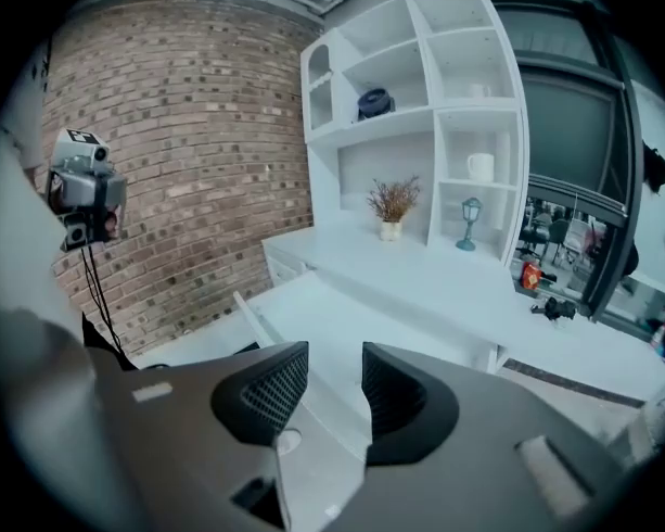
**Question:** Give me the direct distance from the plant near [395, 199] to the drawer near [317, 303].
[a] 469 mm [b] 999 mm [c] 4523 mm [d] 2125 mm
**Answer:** a

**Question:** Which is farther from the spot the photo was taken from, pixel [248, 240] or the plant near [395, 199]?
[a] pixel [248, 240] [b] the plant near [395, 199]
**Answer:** a

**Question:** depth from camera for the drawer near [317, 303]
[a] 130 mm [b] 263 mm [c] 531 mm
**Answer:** c

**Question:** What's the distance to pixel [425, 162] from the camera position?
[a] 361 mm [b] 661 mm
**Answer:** b

